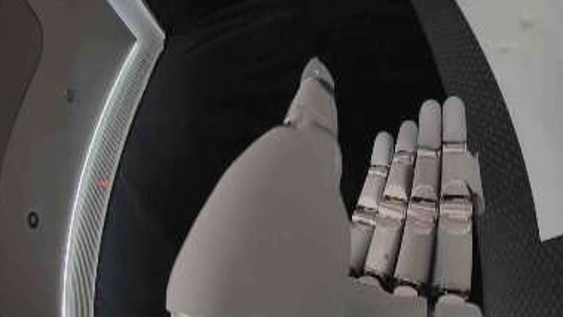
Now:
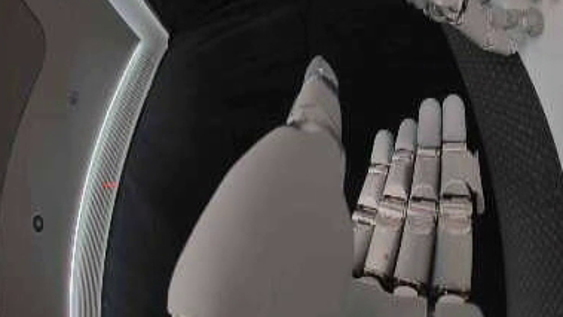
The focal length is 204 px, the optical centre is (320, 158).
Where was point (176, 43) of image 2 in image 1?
[172, 44]
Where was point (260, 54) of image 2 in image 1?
[258, 57]
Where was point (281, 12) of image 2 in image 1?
[278, 16]
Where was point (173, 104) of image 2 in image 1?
[169, 104]
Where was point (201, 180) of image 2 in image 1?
[198, 180]
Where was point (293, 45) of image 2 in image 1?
[290, 49]
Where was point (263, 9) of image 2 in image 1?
[261, 13]
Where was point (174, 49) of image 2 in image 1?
[171, 50]
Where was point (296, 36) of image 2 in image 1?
[293, 40]
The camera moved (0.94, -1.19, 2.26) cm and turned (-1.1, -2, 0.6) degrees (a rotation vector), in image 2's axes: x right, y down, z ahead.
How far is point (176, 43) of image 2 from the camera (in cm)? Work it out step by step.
In image 1: (172, 44)
Lens distortion: too large to triangulate
Estimated depth: about 136.7 cm
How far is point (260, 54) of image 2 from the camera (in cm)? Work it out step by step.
In image 1: (258, 57)
Lens distortion: too large to triangulate
Estimated depth: about 97.3 cm
